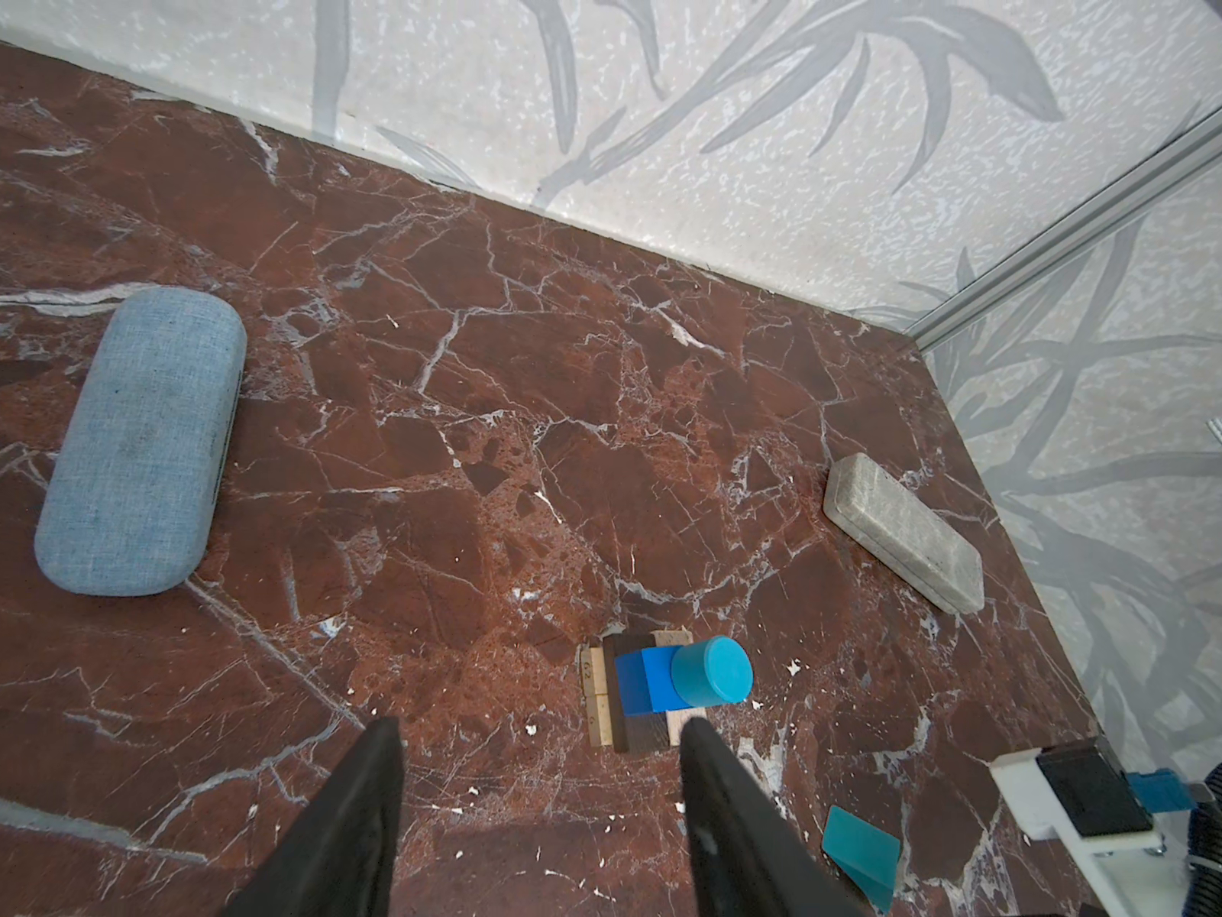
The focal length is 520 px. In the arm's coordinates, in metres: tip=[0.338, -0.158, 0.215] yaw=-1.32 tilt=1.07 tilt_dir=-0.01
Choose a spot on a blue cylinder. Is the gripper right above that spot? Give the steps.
Blue cylinder: at (711, 666)
Going straight down, the gripper lands at: (369, 779)
Gap right in the image ≈ 0.142 m
Gap up in the image ≈ 0.043 m
Image right, in the arm's axes = (cos(yaw), sin(yaw)) = (cos(-1.32), sin(-1.32)) = (0.248, -0.969)
Image up, in the arm's axes = (-sin(yaw), cos(yaw)) = (0.969, 0.248)
Move = gap right × image right + gap up × image up = 0.142 × (0.248, -0.969) + 0.043 × (0.969, 0.248) = (0.077, -0.127) m
Target = tip + move = (0.338, -0.158) + (0.077, -0.127) = (0.415, -0.285) m
Length of the move = √(0.077² + (-0.127)²) = 0.149 m
Lined up (within 0.02 m)? 0.149 ≥ 0.02, so no
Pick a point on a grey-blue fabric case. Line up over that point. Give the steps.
Grey-blue fabric case: at (140, 463)
Going straight down, the gripper lands at: (369, 779)
Gap right in the image ≈ -0.128 m
Gap up in the image ≈ 0.118 m
Image right, in the arm's axes = (cos(yaw), sin(yaw)) = (cos(-1.32), sin(-1.32)) = (0.248, -0.969)
Image up, in the arm's axes = (-sin(yaw), cos(yaw)) = (0.969, 0.248)
Move = gap right × image right + gap up × image up = -0.128 × (0.248, -0.969) + 0.118 × (0.969, 0.248) = (0.083, 0.153) m
Target = tip + move = (0.338, -0.158) + (0.083, 0.153) = (0.421, -0.005) m
Length of the move = √(0.083² + 0.153²) = 0.174 m
Lined up to begin with (within 0.02 m)? 0.174 ≥ 0.02, so no
